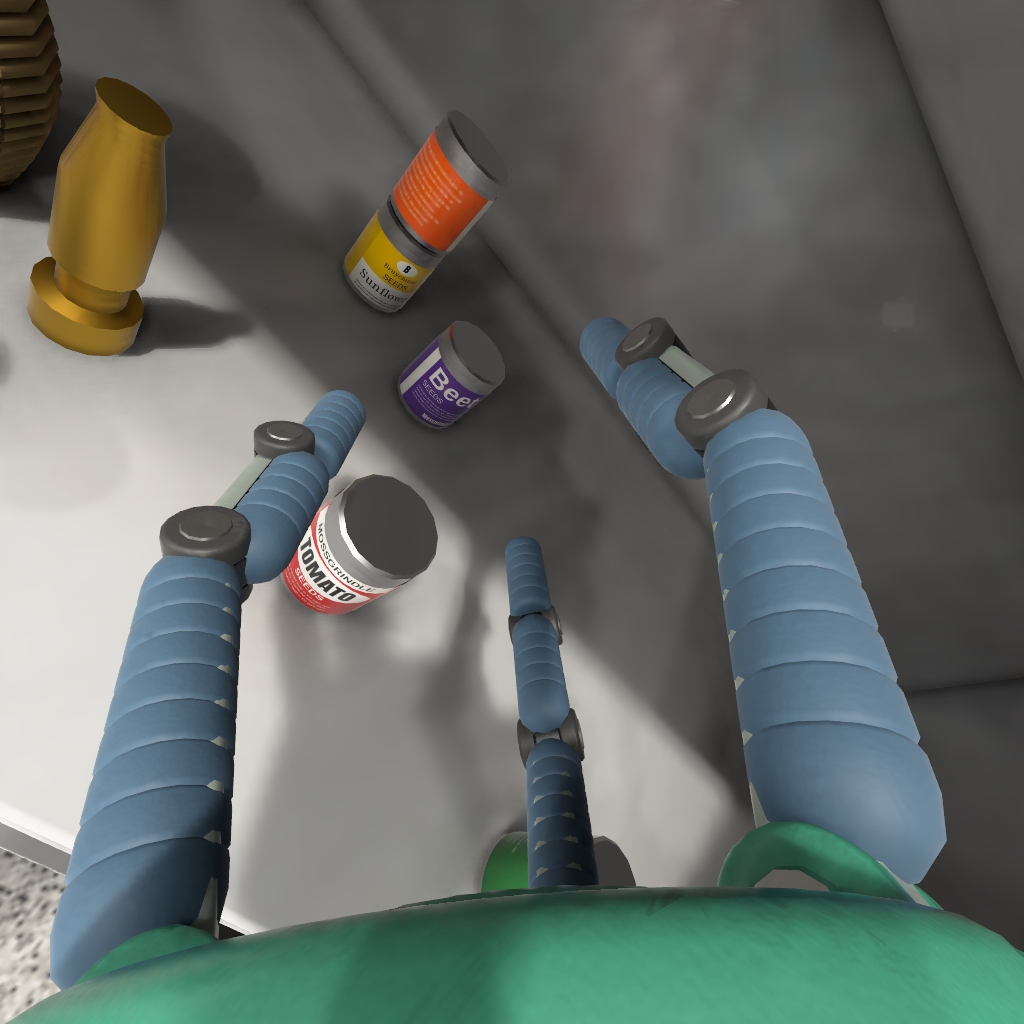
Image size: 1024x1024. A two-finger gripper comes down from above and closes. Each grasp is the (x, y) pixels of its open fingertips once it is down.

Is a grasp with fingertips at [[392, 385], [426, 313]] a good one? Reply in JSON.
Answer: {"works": false, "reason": "slips"}

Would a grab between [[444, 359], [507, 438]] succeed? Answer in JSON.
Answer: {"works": false, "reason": "finger_hits_object"}

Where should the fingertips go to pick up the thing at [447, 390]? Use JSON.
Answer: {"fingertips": [[414, 336], [483, 418]]}

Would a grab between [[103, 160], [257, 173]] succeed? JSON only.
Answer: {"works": false, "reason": "finger_hits_object"}

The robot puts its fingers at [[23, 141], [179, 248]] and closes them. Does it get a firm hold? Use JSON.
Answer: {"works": true}

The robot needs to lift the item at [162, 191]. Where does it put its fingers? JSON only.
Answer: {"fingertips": [[5, 141], [202, 239]]}

